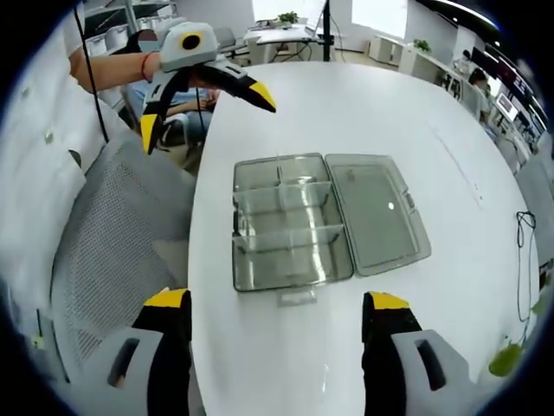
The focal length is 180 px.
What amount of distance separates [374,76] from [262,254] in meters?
0.741

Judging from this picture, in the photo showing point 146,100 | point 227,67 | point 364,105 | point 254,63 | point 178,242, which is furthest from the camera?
point 254,63

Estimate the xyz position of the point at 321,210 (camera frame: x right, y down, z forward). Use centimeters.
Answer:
(5.9, -0.2, 24.0)

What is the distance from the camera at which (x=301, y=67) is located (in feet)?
1.721

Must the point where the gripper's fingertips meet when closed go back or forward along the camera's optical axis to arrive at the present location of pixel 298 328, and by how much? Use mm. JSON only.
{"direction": "forward", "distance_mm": 50}

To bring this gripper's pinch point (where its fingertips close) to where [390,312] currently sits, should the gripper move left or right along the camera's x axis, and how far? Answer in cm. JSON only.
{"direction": "right", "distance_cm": 7.3}

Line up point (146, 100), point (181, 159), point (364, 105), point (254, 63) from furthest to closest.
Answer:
point (254, 63) > point (181, 159) > point (364, 105) > point (146, 100)

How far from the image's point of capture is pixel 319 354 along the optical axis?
157 millimetres

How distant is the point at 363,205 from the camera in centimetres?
21.2

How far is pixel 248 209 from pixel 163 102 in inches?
7.00

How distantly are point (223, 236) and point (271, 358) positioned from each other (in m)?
0.167

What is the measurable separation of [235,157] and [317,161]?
148 millimetres

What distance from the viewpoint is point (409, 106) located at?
380mm

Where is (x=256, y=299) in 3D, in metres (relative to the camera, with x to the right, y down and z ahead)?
(-0.024, 0.102, 0.195)

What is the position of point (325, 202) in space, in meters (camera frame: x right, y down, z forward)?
(0.061, -0.012, 0.227)

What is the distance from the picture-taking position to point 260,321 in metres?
0.182

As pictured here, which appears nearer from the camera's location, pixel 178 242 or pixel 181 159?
pixel 178 242

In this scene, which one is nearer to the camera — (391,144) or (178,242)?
(178,242)

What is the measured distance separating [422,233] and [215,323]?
0.282 metres

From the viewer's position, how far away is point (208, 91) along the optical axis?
87.7 cm

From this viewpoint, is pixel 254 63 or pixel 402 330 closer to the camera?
pixel 402 330

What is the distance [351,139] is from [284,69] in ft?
1.467

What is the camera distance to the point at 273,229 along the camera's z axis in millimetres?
233

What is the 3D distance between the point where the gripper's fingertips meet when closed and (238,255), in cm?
7.3

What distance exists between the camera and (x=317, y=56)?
1105 mm

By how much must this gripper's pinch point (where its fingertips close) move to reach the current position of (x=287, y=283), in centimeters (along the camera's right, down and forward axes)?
(0.8, 2.1, 7.3)

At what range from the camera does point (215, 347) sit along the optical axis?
6.57 inches
